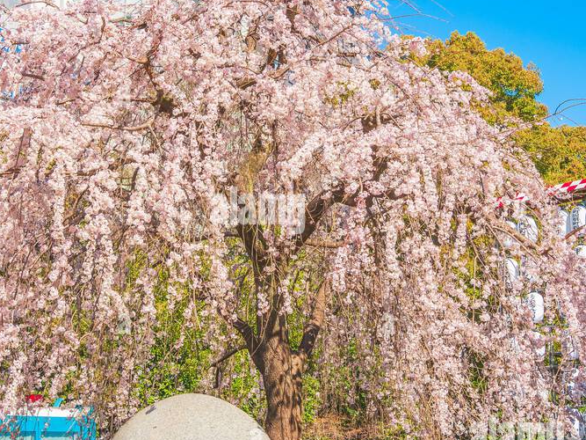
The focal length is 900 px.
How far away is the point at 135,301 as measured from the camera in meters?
12.0

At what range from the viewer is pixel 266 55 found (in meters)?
12.4

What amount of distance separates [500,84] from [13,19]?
86.9ft

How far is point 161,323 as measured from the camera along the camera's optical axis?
43.1ft

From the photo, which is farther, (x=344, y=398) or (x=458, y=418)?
(x=344, y=398)

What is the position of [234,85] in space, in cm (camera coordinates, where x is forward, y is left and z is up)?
(1105, 73, 164)

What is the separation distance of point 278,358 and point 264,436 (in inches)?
85.4

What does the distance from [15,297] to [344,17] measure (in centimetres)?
578

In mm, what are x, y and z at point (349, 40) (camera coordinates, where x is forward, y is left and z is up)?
(12613, -776, 2482)

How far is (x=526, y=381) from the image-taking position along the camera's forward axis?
12356mm

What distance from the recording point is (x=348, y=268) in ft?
35.8

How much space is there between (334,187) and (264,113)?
50.2 inches

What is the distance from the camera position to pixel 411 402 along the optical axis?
12.4m

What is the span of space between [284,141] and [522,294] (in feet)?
13.4

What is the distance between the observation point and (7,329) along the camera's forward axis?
33.7 ft

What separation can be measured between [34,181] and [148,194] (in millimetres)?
1317

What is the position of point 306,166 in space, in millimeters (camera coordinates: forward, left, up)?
(11453, -164, 673)

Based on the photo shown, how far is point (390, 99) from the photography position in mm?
11739

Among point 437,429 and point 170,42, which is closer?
point 170,42

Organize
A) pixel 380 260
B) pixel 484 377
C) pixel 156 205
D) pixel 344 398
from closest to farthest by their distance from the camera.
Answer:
pixel 156 205
pixel 380 260
pixel 484 377
pixel 344 398

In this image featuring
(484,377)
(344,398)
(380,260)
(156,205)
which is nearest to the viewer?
(156,205)

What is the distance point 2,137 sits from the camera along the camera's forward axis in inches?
421
